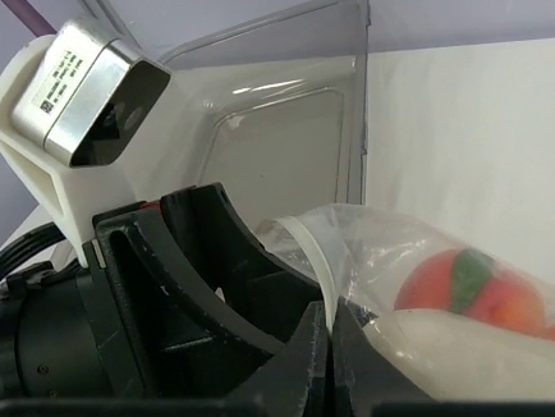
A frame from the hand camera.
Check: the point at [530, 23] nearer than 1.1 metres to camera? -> Yes
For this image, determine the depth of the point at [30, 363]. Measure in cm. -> About 17.1 centimetres
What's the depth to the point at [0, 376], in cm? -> About 17.1 centimetres
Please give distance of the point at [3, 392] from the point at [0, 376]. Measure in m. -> About 0.005 metres
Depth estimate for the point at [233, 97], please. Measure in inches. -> About 28.8 inches
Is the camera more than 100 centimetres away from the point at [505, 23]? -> No
